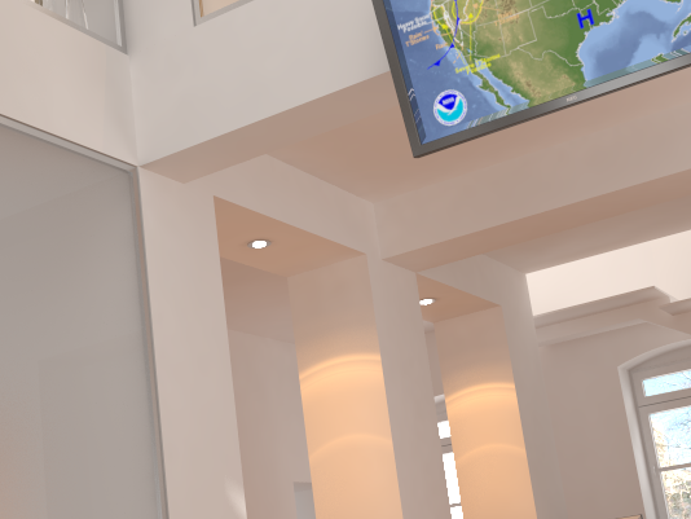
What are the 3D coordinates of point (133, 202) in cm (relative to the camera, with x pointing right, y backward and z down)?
(-102, -557, -27)

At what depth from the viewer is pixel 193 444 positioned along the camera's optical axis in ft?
17.9

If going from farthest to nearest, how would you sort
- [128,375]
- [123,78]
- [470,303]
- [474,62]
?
1. [470,303]
2. [123,78]
3. [128,375]
4. [474,62]

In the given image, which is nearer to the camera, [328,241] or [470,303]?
[328,241]

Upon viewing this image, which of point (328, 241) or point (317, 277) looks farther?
point (317, 277)

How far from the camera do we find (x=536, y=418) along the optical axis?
31.0ft

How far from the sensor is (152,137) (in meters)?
5.64

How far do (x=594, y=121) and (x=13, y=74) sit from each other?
11.4 ft

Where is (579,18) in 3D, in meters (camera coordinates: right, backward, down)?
(0.89, -4.43, -0.92)

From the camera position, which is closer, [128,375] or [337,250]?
[128,375]

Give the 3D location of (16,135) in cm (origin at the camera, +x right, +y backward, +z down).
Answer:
(-142, -499, -54)

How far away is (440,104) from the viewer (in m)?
4.71

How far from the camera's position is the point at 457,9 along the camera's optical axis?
15.3ft

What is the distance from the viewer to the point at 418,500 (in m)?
7.28

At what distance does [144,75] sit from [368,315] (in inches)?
95.0

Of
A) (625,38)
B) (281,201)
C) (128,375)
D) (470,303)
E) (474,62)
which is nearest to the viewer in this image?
(625,38)

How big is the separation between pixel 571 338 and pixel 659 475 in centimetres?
158

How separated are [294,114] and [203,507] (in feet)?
6.21

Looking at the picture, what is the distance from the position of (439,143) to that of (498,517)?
5.11 metres

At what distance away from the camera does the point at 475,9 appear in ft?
15.1

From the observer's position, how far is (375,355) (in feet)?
24.1

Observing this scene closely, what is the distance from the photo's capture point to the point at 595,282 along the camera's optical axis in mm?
11043

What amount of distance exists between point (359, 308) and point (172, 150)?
230cm
